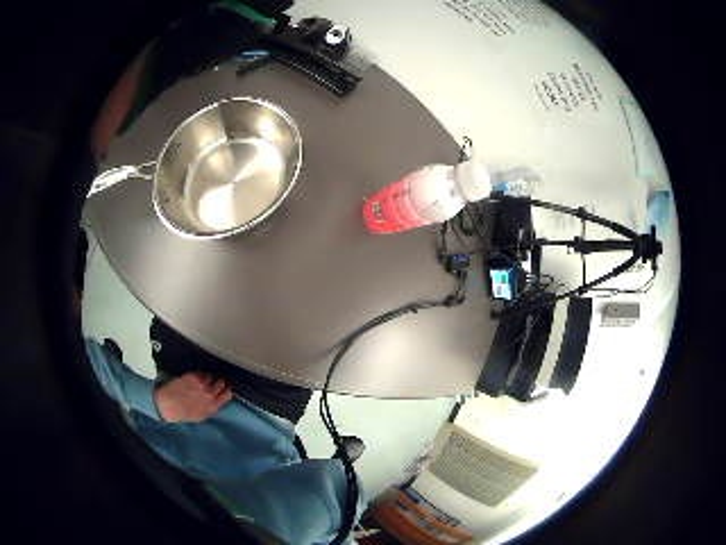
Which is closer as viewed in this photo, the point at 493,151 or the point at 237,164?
the point at 237,164

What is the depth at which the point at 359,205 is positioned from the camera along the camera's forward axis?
0.276 m

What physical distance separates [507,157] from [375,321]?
625 mm

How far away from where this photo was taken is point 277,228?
21.1cm

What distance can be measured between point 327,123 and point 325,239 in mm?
209

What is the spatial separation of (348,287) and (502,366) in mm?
833

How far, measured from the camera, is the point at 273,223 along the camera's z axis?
20.8 centimetres

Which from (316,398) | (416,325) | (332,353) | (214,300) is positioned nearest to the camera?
(214,300)

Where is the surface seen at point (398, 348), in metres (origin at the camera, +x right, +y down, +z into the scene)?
(0.059, 0.171, 0.316)

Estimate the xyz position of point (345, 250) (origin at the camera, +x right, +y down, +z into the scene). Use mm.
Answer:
(-35, -18, 263)

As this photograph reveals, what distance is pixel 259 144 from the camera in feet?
0.598

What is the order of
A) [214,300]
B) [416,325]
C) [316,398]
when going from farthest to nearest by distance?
[316,398], [416,325], [214,300]

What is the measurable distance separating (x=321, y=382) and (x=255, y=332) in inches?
5.44

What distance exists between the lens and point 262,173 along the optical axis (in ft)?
0.612

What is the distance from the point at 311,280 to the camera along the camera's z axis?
23.7cm

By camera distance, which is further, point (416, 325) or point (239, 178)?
point (416, 325)

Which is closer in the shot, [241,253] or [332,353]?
[241,253]

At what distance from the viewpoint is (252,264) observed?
197 millimetres

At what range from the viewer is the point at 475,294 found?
0.457m

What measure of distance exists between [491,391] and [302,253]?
1.034 m

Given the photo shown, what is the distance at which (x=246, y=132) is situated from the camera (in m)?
0.166

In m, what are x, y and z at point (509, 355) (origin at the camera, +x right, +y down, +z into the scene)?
(0.633, 0.418, 0.561)

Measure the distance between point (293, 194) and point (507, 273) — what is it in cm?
56.8
